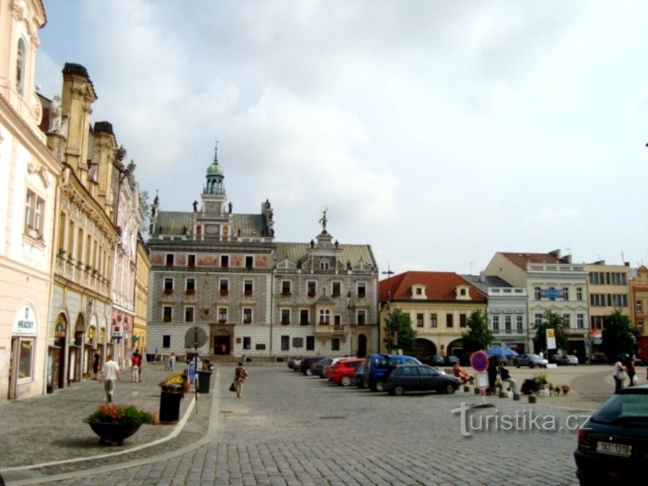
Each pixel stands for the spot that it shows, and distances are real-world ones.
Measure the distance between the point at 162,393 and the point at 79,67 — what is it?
18.0 meters

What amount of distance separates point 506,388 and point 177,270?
4932 cm

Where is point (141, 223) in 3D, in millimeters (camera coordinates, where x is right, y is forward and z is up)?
(-16666, 60000, 1768)

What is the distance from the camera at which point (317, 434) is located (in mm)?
15352

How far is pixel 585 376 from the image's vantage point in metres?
42.2

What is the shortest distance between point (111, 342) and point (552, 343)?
28.4 meters

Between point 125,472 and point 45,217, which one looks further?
point 45,217

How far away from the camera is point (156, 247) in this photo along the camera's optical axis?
7288 centimetres

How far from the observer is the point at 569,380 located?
38.6 m

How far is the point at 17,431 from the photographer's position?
1418cm

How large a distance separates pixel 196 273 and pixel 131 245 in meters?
24.6

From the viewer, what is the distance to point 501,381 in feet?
98.3

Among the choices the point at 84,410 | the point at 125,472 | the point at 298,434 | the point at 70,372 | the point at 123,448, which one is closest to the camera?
the point at 125,472

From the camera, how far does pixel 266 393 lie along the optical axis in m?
30.1

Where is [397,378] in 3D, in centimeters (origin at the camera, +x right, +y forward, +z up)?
(317, 2831, -584)

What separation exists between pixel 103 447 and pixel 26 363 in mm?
11256

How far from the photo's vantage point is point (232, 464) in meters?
11.2

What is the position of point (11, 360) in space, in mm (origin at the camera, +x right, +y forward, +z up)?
(-9722, 20453, -3639)

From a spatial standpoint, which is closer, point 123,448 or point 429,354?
point 123,448

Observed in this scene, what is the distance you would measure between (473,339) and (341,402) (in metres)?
48.5

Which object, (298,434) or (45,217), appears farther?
(45,217)

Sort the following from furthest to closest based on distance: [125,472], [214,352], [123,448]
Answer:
[214,352], [123,448], [125,472]

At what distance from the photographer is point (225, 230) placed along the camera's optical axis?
7412cm
